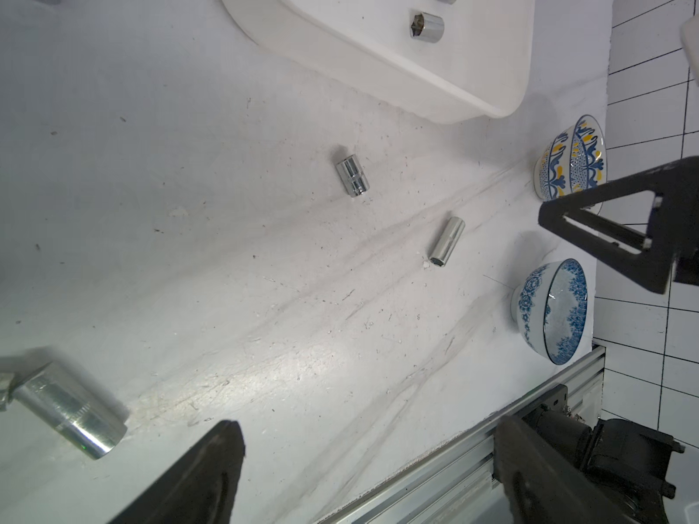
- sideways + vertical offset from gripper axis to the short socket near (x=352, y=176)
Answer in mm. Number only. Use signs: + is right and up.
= [-2, 40]
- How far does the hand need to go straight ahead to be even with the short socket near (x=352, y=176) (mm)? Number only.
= 168
